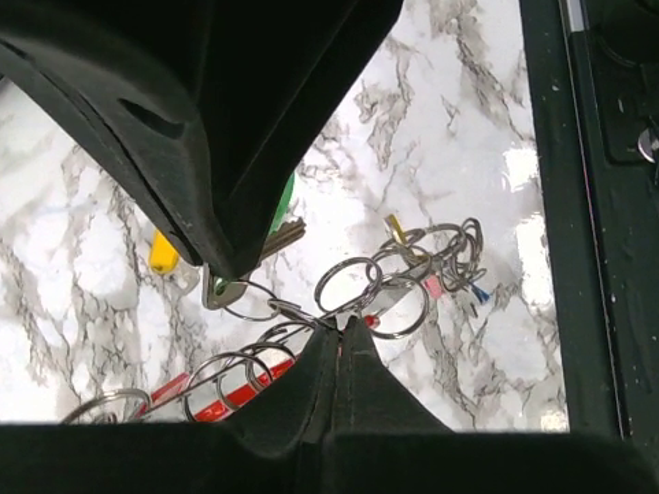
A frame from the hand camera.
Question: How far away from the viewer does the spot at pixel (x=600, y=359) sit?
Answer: about 0.352 m

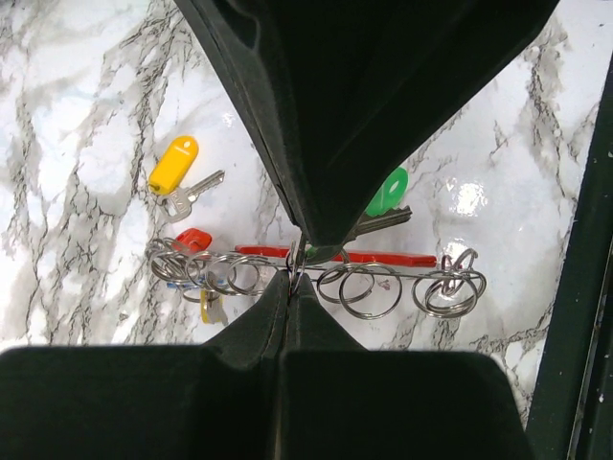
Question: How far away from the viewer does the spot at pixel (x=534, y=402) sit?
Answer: about 0.235 m

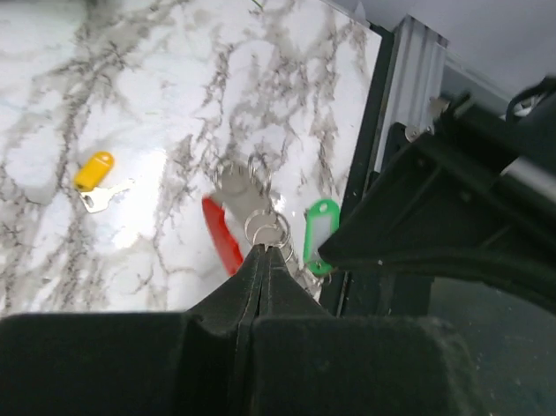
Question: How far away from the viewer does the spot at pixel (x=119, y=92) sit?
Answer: about 0.384 m

